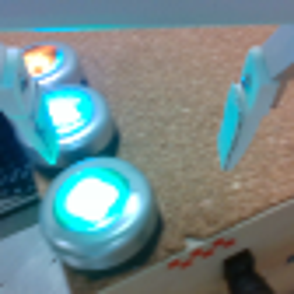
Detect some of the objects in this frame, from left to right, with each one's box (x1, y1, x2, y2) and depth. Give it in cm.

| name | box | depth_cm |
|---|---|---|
| silver round push light | [24, 42, 88, 88] | 30.2 |
| silver round push light | [32, 84, 116, 168] | 25.3 |
| silver round push light | [42, 158, 158, 270] | 20.6 |
| black plastic part | [224, 248, 273, 294] | 26.9 |

